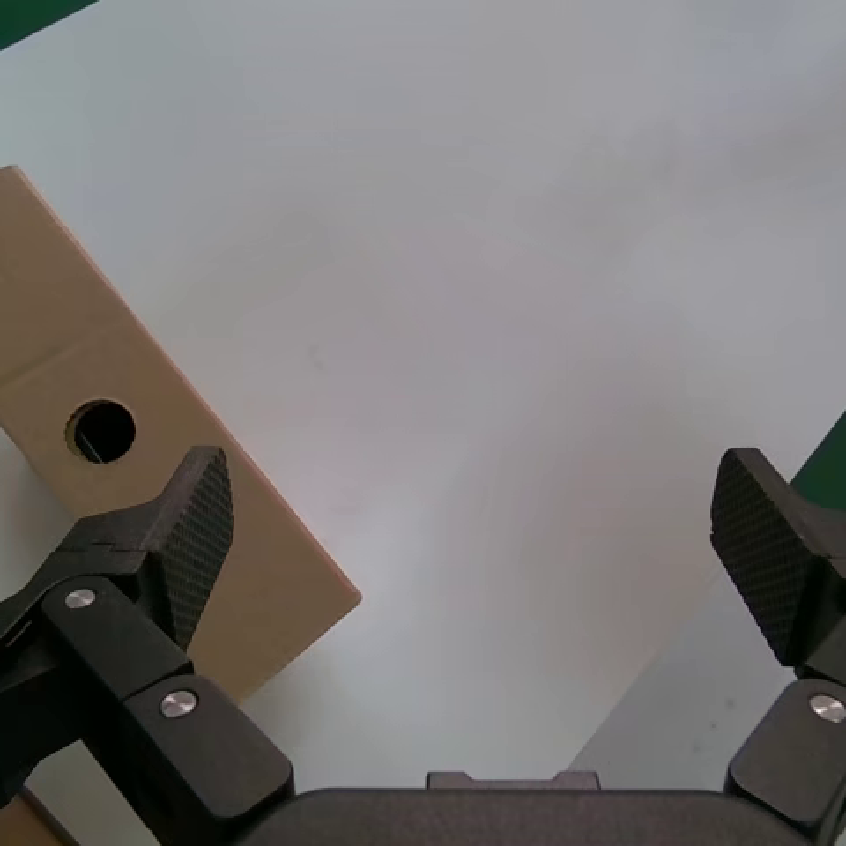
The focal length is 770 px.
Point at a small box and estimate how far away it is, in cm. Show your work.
Pixel: (85, 441)
Edge pixels: (43, 476), (176, 369)
Apparent size = √((176 − 43)² + (476 − 369)²) = 171 px
Real size ≈ 5.1 cm
Distance from the camera = focal length × real size ÷ apparent size = 770 × 5.1 ÷ 171 = 23.0 cm
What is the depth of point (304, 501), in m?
0.50
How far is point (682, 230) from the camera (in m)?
0.63
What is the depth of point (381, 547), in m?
0.51
